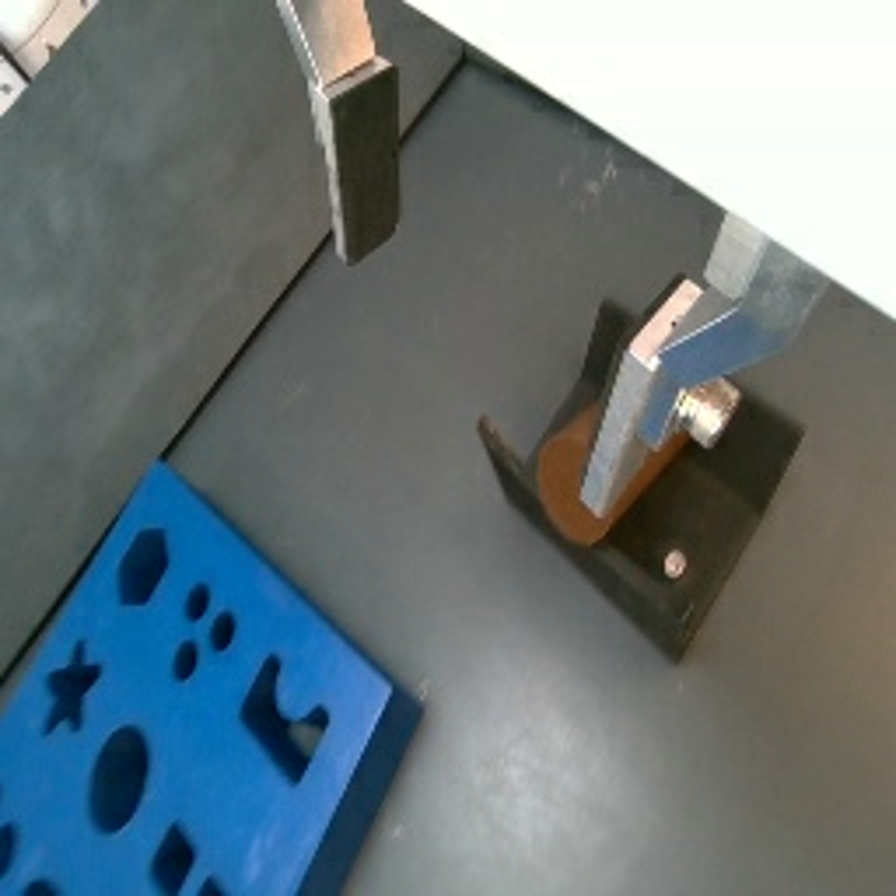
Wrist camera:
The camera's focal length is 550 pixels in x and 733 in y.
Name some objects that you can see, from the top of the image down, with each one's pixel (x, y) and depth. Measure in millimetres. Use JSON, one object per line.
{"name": "brown cylinder", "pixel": [561, 460], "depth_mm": 250}
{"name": "black metal bracket", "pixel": [666, 561], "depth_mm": 292}
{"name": "blue shape sorter board", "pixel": [190, 722], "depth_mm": 310}

